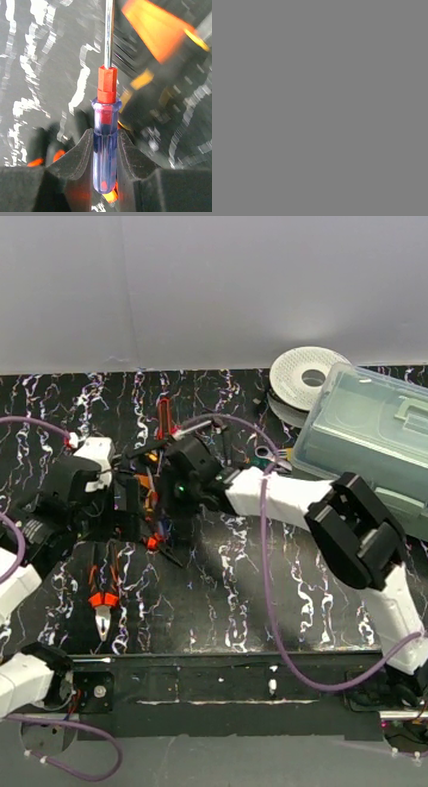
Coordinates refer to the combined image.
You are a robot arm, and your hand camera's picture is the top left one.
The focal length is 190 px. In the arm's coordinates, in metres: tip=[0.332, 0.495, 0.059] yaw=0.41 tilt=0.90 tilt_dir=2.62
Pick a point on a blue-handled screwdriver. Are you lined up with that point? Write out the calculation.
Blue-handled screwdriver: pixel (105, 120)
Spot straight below the gripper: (128, 122)
Offset right in the image ≈ 0.011 m, ignoring height (the point only appears left of the landing spot because of the viewpoint)
Offset up in the image ≈ 0.015 m
Image right, in the arm's axes = (cos(yaw), sin(yaw)) = (cos(0.41), sin(0.41)) = (0.917, 0.399)
Image up, in the arm's axes = (-sin(yaw), cos(yaw)) = (-0.399, 0.917)
Move = offset right * image right + offset up * image up = 0.011 * (0.917, 0.399) + 0.015 * (-0.399, 0.917) = (0.004, 0.018) m
New position = tip + move = (0.332, 0.495) + (0.004, 0.018) = (0.336, 0.513) m
Length of the move = sqrt(0.004^2 + 0.018^2) = 0.018 m
Lined up (within 0.02 m)? 0.018 < 0.02, so yes
